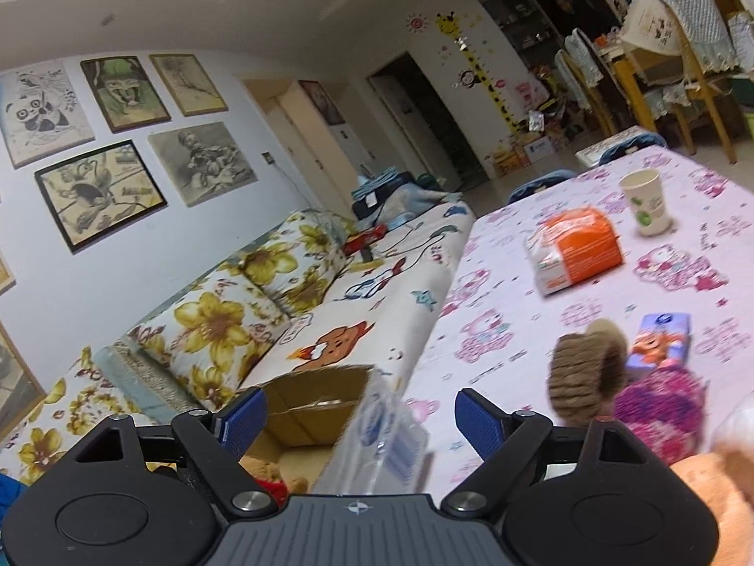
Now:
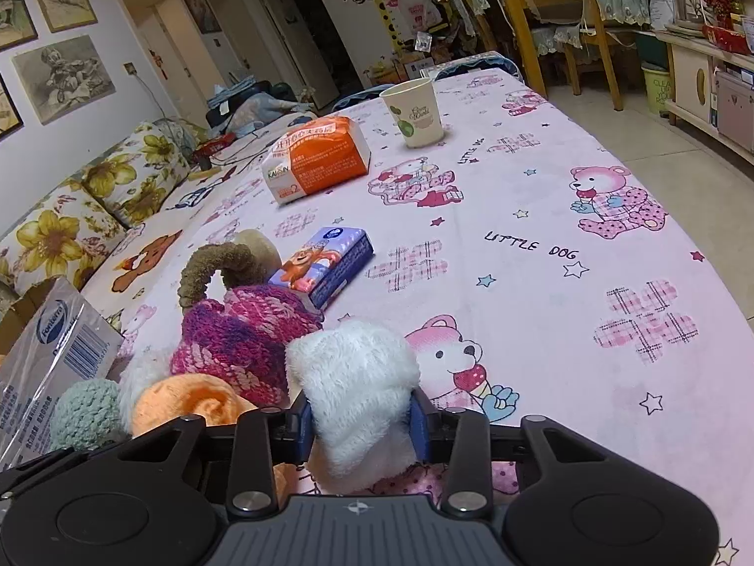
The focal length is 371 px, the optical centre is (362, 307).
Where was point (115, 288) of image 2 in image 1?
hidden
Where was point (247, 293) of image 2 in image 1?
[671, 372]
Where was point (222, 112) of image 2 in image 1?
[370, 204]
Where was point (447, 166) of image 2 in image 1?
[696, 252]
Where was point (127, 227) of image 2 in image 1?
[290, 316]
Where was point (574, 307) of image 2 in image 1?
out of view
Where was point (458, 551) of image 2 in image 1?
on the gripper
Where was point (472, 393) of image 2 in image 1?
out of view
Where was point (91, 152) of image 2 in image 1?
[241, 239]
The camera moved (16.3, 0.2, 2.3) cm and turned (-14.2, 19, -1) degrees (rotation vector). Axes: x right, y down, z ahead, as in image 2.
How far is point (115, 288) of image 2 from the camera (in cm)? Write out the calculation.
Match in image 1: hidden, so can't triangulate
Depth ~ 74.3 cm
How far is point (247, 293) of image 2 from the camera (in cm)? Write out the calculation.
Match in image 1: (671, 372)
Lens distortion: too large to triangulate
Depth ~ 17.1 cm
